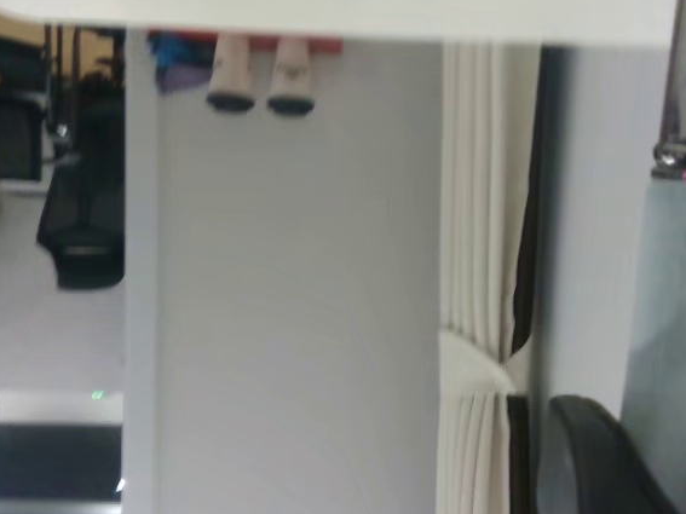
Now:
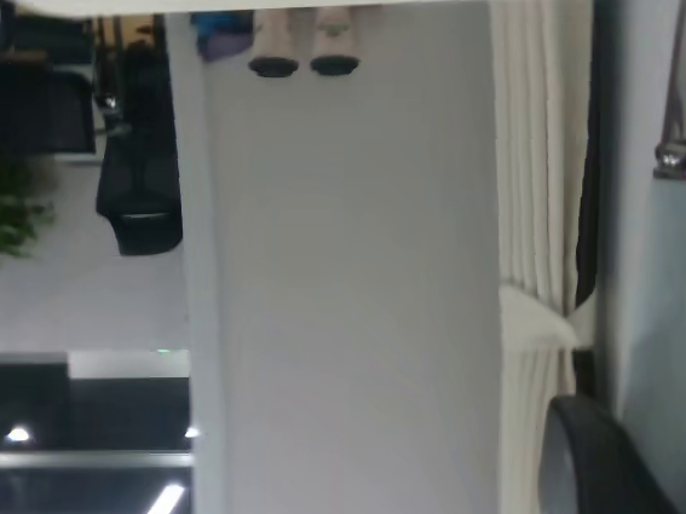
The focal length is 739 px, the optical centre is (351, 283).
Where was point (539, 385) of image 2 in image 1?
[474, 431]
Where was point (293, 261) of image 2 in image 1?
[236, 296]
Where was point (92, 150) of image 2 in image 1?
[38, 179]
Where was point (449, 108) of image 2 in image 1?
[399, 155]
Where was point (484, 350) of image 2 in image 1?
[422, 394]
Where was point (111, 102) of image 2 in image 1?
[62, 129]
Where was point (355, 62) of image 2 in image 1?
[311, 103]
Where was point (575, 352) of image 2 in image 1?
[510, 399]
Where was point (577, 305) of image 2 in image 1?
[513, 352]
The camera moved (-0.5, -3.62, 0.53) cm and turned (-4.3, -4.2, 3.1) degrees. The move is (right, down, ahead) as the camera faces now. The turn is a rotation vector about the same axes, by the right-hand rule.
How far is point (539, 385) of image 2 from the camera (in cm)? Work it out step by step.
Same point in image 1: (474, 431)
Lens distortion: small
With the camera's turn undone = (474, 431) rotated by (4.3, 4.2, -3.1) degrees = (535, 368)
Disparity in y = 368 − 385 = -17 px
Pixels from centre = 368 − 283 = 85 px
Depth = (focal length × move down − pixels from centre × move ahead) ÷ disparity = (739 × (-3.62) − 85 × 0.53) ÷ (-17) = (-2675.18 − 45.05) ÷ (-17) = -2720.23 ÷ (-17) = 160.0 cm
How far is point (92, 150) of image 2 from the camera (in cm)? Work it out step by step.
Same point in image 1: (38, 179)
Lens distortion: small
With the camera's turn undone = (38, 179) rotated by (4.3, 4.2, -3.1) degrees = (90, 141)
Disparity in y = 141 − 150 = -9 px, too small to triangulate
Depth by eye ≈ 334.6 cm
